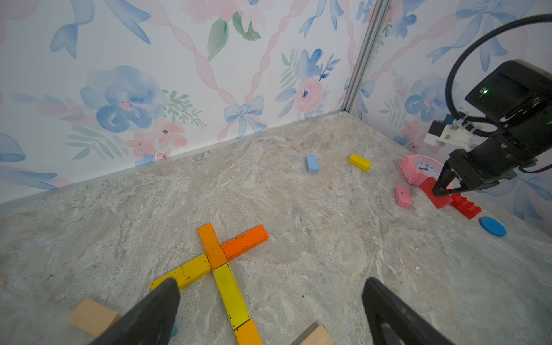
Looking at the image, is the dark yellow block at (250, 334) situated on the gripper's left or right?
Left, as far as I can tell.
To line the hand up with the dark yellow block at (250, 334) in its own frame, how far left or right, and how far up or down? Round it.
Go 3 cm left and 23 cm down.
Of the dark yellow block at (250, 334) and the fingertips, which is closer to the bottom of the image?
The dark yellow block at (250, 334) is closer to the bottom edge than the fingertips.
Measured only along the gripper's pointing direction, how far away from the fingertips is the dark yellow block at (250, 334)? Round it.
9 cm along the approach axis.
